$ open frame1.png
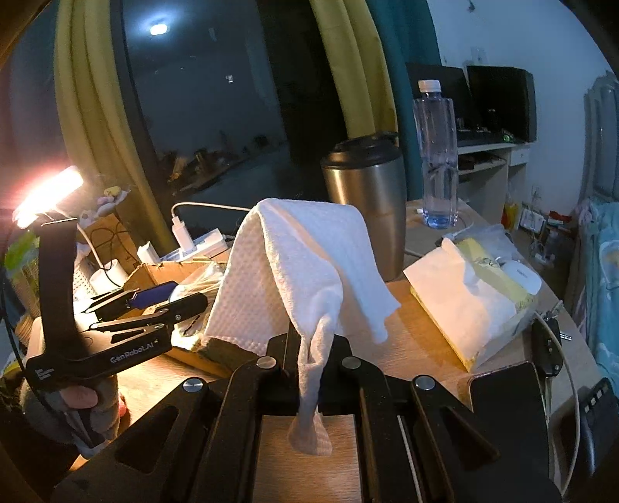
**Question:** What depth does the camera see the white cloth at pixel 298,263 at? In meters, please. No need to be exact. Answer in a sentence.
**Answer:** The white cloth at pixel 298,263 appears at a camera distance of 0.10 m.

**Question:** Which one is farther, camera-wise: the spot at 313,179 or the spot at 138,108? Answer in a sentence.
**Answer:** Of the spot at 313,179 and the spot at 138,108, the more remote from the camera is the spot at 313,179.

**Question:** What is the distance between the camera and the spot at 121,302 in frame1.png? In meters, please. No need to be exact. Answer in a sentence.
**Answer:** Measured from the camera, the spot at 121,302 in frame1.png is 0.18 m away.

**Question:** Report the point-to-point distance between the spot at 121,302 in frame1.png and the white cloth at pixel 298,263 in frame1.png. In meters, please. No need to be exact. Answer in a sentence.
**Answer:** A string stretched from the spot at 121,302 in frame1.png to the white cloth at pixel 298,263 in frame1.png would measure 0.20 m.

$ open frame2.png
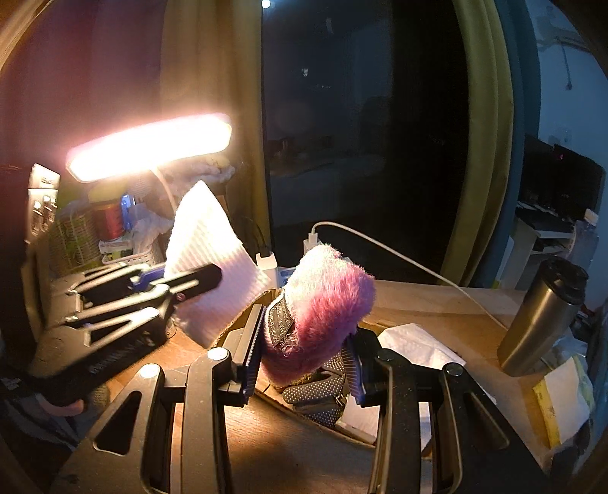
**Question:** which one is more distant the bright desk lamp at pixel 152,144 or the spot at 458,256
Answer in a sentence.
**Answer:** Ranking the bright desk lamp at pixel 152,144 and the spot at 458,256 by depth, the farther comes out as the spot at 458,256.

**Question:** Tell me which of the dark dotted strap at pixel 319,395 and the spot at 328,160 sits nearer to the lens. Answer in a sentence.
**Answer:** Between the dark dotted strap at pixel 319,395 and the spot at 328,160, the one that comes first in depth is the dark dotted strap at pixel 319,395.

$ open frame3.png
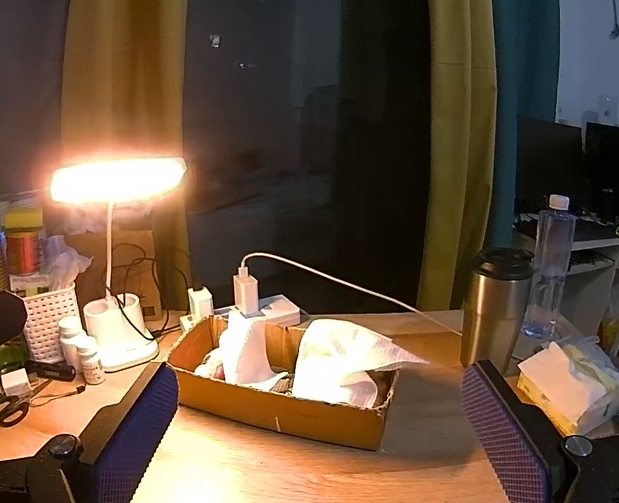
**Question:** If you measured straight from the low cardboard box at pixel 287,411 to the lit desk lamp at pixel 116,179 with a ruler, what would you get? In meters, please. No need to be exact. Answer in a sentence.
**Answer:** In the real scene, the low cardboard box at pixel 287,411 and the lit desk lamp at pixel 116,179 are separated by 0.30 m, point to point.

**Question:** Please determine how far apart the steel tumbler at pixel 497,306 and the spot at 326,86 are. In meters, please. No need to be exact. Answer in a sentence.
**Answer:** Going straight from the steel tumbler at pixel 497,306 to the spot at 326,86 covers 0.82 m.

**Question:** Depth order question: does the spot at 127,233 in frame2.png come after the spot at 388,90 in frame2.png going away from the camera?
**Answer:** no

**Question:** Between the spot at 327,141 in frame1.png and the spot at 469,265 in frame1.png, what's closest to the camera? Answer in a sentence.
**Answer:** In the comparison between the spot at 327,141 in frame1.png and the spot at 469,265 in frame1.png, the closer to the camera is the spot at 469,265 in frame1.png.

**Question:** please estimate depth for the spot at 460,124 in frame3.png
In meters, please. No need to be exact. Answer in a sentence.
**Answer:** The spot at 460,124 in frame3.png is at a depth of 0.95 m.

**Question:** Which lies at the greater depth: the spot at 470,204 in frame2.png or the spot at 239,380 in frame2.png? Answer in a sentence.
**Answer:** From the camera's viewpoint, the farther of the spot at 470,204 in frame2.png and the spot at 239,380 in frame2.png is the spot at 470,204 in frame2.png.

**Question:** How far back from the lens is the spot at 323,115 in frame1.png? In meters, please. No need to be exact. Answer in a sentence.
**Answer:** The spot at 323,115 in frame1.png has a depth from the camera of 0.79 m.

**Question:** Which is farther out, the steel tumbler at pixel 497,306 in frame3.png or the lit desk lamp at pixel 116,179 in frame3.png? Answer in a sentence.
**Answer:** Of the steel tumbler at pixel 497,306 in frame3.png and the lit desk lamp at pixel 116,179 in frame3.png, the more remote from the camera is the steel tumbler.

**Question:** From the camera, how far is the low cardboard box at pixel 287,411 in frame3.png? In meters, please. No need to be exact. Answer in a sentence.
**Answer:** The low cardboard box at pixel 287,411 in frame3.png sits 0.38 m from the camera.

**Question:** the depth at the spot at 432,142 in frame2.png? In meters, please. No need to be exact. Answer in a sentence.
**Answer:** By my estimate, the spot at 432,142 in frame2.png is 0.65 m from the camera.

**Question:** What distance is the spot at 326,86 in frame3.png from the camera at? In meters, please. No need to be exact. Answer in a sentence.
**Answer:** The camera is separated from the spot at 326,86 in frame3.png by 1.04 m.

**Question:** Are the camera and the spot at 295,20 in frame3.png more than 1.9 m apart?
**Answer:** no

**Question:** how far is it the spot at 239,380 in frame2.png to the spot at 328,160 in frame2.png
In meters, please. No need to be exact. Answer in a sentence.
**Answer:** The direct distance between the spot at 239,380 in frame2.png and the spot at 328,160 in frame2.png works out to 0.69 m.

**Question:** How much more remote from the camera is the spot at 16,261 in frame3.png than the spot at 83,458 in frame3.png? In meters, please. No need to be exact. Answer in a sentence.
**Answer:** The depth of the spot at 16,261 in frame3.png exceeds that of the spot at 83,458 in frame3.png by 0.37 m.

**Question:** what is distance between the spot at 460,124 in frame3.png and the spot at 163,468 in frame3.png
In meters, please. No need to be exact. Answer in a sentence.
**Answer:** The real-world distance between the spot at 460,124 in frame3.png and the spot at 163,468 in frame3.png is approximately 1.00 m.

